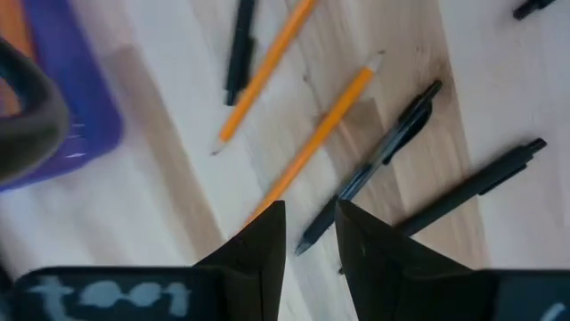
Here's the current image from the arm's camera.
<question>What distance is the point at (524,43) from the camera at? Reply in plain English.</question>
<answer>The point at (524,43) sits 6.0 inches from the camera.</answer>
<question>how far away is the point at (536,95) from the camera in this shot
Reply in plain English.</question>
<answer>The distance between the lens and the point at (536,95) is 6.2 inches.</answer>
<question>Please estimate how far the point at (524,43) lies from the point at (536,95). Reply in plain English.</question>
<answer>The vector from the point at (524,43) to the point at (536,95) has a length of 1.2 inches.</answer>
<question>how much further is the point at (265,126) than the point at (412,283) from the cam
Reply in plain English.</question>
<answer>Depth-wise, the point at (265,126) exceeds the point at (412,283) by 5.3 inches.</answer>
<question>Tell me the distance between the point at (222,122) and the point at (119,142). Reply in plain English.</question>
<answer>The real-world distance between the point at (222,122) and the point at (119,142) is approximately 3.2 inches.</answer>
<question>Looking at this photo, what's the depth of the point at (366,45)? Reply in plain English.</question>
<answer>The distance between the camera and the point at (366,45) comes out to 6.5 inches.</answer>
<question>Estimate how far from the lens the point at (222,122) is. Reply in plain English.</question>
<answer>In this image, the depth of the point at (222,122) is roughly 7.6 inches.</answer>
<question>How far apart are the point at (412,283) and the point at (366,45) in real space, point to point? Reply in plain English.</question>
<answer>Between the point at (412,283) and the point at (366,45), the distance is 5.7 inches.</answer>
